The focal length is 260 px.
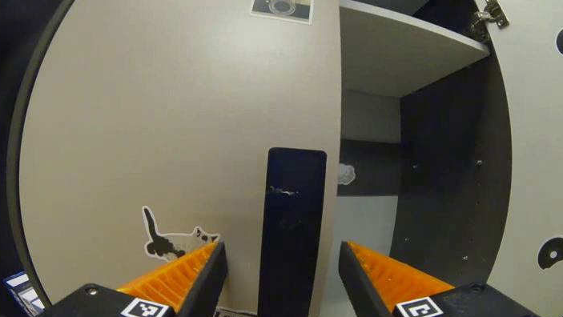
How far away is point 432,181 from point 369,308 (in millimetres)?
382

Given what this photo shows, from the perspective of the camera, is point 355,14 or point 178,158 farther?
point 355,14

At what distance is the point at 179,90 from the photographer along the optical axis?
0.499 ft

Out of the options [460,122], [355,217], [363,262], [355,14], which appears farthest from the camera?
[355,217]

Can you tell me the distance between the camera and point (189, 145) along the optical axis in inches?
5.95

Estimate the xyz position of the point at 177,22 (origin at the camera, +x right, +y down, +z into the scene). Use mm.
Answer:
(-79, -113, 154)

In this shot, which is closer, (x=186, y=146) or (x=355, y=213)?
(x=186, y=146)

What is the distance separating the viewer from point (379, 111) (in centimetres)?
50.4

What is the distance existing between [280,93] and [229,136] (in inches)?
1.81

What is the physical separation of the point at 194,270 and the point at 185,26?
0.182 meters

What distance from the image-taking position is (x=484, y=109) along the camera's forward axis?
10.45 inches

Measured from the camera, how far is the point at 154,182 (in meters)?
0.147

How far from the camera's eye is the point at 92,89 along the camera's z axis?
14.2 centimetres

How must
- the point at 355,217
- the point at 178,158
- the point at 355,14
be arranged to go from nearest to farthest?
the point at 178,158, the point at 355,14, the point at 355,217

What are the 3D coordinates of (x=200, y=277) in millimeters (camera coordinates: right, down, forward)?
(-39, 66, 108)

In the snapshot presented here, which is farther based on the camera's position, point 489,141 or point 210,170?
point 489,141

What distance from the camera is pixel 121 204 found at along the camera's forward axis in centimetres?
14.2

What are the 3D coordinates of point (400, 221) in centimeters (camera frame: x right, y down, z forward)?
(24.5, 15.4, 47.8)

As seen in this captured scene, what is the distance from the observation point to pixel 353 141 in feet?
1.635

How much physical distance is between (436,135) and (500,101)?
6.28 inches

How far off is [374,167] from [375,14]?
13.77 inches

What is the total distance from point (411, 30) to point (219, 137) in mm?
268

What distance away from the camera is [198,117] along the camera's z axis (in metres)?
0.153
